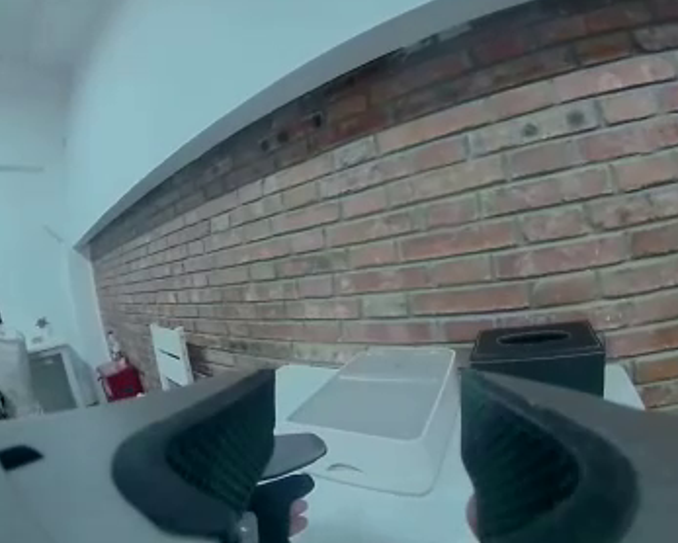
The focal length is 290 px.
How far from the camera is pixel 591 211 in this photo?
0.383 meters

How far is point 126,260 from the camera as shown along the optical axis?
1.517 metres

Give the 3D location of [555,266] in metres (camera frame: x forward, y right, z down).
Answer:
(0.432, 0.369, 0.001)

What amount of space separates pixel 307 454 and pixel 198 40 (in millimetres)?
985

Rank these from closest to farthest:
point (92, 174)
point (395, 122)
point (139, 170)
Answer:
point (395, 122)
point (139, 170)
point (92, 174)

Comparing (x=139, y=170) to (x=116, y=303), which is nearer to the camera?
(x=139, y=170)

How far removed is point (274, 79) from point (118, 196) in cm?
101.4

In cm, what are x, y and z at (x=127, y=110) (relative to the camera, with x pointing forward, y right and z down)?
(97.1, -88.4, -62.8)

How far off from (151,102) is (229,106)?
0.499 meters

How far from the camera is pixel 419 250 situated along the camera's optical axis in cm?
57.0

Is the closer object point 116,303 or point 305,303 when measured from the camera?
point 305,303

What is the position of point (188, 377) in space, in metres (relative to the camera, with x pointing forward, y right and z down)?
(1.075, -0.578, 0.419)

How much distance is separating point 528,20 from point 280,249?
76.3cm

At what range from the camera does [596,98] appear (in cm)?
33.4

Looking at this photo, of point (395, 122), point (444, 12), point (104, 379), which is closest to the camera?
point (444, 12)

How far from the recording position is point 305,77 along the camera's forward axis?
0.530 meters

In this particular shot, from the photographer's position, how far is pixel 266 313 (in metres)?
0.854

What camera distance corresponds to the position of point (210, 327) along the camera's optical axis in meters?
1.052

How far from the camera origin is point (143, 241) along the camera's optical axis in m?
1.317

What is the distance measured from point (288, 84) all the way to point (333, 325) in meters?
0.561

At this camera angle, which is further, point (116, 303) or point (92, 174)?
point (116, 303)

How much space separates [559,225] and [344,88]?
1.741 ft

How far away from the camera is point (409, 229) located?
0.574 meters
